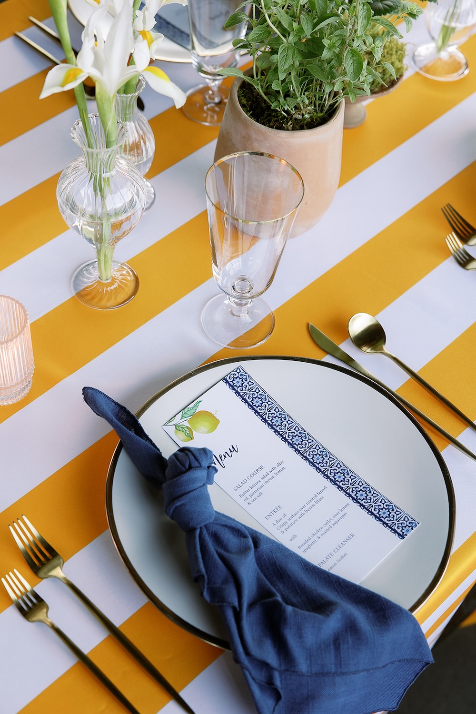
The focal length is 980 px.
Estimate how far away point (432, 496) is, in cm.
81.2
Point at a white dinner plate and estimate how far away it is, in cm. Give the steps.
Position in the image: (340, 431)
Endpoints: (108, 511), (442, 460)
Apparent size = sqrt((442 - 108)**2 + (511 - 460)**2) = 338 px
True size ~ 28.2 cm
Depth = focal length * true size / apparent size = 980 * 28.2 / 338 = 81.8 cm
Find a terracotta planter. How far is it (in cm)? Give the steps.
Position in the image: (293, 150)
Endpoints: (225, 110), (336, 185)
Apparent size = sqrt((336 - 225)**2 + (185 - 110)**2) = 134 px
True size ~ 12.5 cm
Depth = focal length * true size / apparent size = 980 * 12.5 / 134 = 91.4 cm
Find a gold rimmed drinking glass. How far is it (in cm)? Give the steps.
Position in the image: (247, 241)
Endpoints: (234, 347), (258, 153)
Apparent size = sqrt((258 - 234)**2 + (347 - 153)**2) = 195 px
True size ~ 17.6 cm
Depth = focal length * true size / apparent size = 980 * 17.6 / 195 = 88.5 cm
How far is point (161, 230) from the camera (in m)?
0.98
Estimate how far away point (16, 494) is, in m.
0.81
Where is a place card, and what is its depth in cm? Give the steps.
Position in the image: (290, 478)
Endpoints: (198, 399), (386, 555)
Apparent size = sqrt((386 - 198)**2 + (555 - 399)**2) = 244 px
True size ~ 20.4 cm
Depth = focal length * true size / apparent size = 980 * 20.4 / 244 = 81.9 cm
